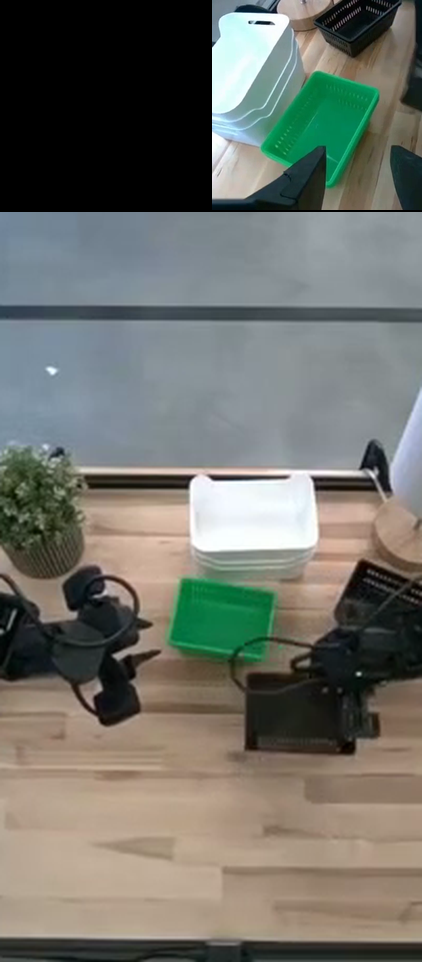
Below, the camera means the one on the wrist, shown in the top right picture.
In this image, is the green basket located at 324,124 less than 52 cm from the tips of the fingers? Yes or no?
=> Yes
